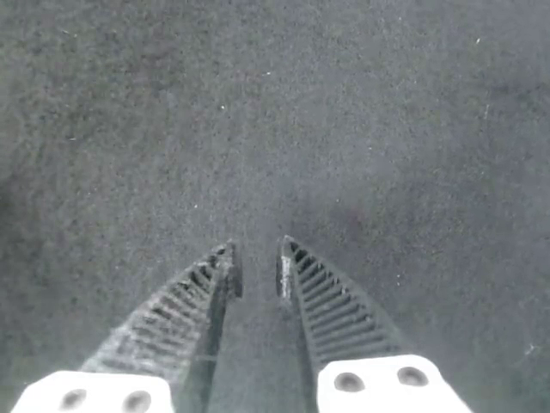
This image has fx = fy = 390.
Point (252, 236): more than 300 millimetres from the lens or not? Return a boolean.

false

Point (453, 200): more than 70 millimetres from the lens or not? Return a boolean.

true

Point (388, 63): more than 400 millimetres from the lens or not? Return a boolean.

false

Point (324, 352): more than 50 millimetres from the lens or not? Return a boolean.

true

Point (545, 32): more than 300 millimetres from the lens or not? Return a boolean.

false

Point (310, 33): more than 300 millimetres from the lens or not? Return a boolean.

false

